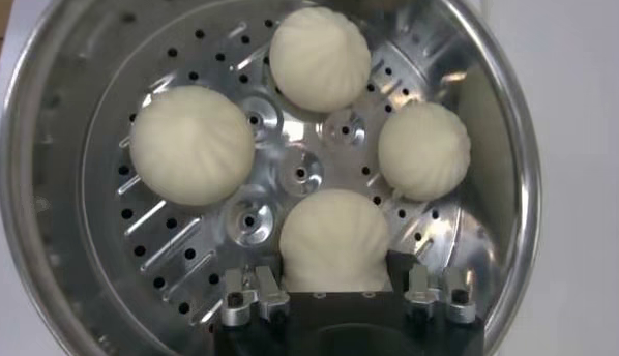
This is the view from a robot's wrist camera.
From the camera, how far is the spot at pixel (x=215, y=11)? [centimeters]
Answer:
25.9 cm
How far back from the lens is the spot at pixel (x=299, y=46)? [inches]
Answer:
9.3 in
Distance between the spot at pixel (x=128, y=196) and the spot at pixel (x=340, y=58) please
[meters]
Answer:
0.166 m
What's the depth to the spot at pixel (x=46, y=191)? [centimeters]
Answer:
16.7 cm
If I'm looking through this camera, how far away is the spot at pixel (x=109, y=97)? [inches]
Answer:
8.7 in
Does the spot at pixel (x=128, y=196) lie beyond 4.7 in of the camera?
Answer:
yep
